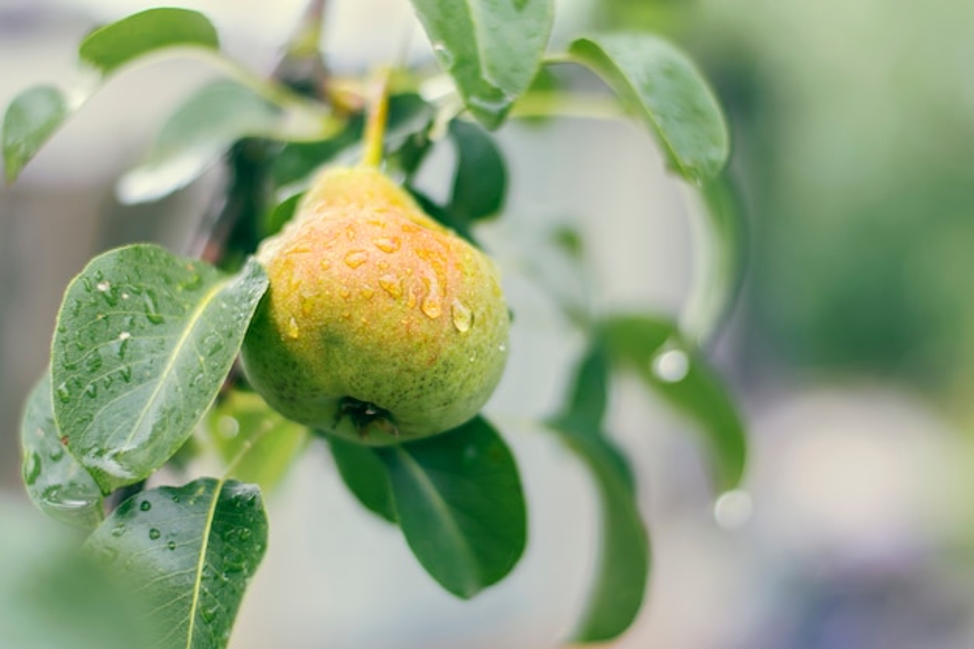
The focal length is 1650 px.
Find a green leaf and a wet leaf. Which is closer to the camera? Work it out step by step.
Green leaf: pixel (612, 501), depth ≈ 52.8 cm
Wet leaf: pixel (145, 357), depth ≈ 38.2 cm
Compare the depths: 38.2 < 52.8
Closer to the camera: wet leaf
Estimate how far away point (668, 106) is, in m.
0.424
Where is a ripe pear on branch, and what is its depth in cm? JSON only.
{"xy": [374, 313], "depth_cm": 38.6}
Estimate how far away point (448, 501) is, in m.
0.440
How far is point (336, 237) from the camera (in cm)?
39.6
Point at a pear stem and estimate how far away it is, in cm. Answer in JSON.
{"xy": [377, 120], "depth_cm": 46.9}
